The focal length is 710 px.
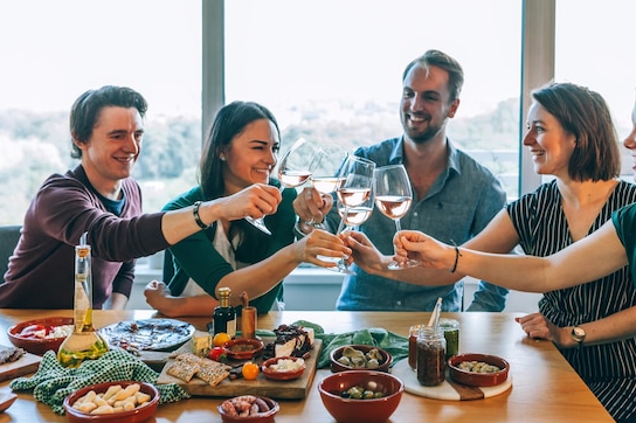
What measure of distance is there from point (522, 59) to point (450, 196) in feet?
3.43

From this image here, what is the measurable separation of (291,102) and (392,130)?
514 mm

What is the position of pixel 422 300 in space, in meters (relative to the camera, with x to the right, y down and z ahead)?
(0.40, 0.34, 2.72)

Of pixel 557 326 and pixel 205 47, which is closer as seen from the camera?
pixel 557 326

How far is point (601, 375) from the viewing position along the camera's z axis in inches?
78.7

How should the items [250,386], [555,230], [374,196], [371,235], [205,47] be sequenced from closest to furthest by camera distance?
[250,386] < [374,196] < [555,230] < [371,235] < [205,47]

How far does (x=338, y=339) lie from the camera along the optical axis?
1793 mm

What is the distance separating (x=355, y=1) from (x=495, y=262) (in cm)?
182

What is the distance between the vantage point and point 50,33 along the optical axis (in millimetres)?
3512

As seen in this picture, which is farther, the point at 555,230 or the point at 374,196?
the point at 555,230

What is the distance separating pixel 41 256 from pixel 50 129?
1.41m

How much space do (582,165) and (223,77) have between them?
1.89 meters

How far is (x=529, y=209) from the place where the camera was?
226cm

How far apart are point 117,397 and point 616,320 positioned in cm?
133

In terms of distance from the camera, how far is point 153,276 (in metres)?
3.45

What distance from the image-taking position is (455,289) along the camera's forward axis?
277cm

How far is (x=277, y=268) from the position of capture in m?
2.11

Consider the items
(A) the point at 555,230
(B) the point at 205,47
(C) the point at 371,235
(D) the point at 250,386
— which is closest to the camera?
(D) the point at 250,386

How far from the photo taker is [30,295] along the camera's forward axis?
234 centimetres

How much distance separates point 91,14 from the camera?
3486 mm

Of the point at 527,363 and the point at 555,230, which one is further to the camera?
the point at 555,230

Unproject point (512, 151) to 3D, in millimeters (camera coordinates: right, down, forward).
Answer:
(968, -299, 3525)

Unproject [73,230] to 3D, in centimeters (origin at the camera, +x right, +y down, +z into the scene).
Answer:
(-74, 6, 217)
